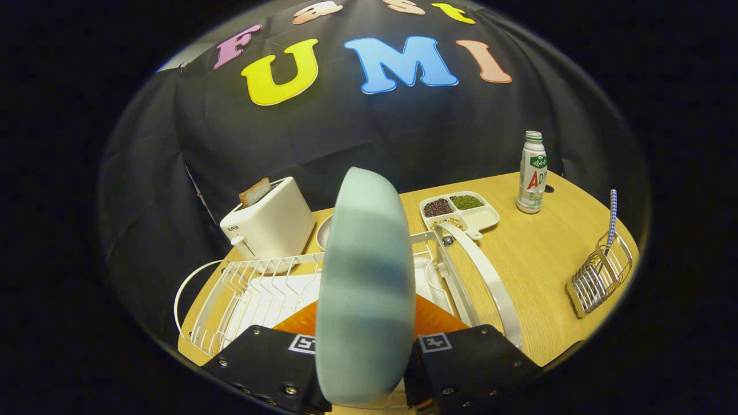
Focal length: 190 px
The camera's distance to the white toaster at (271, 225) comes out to 30.4 centimeters.
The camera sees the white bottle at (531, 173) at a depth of 25.8 centimeters.
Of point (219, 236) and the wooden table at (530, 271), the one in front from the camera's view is the wooden table at (530, 271).
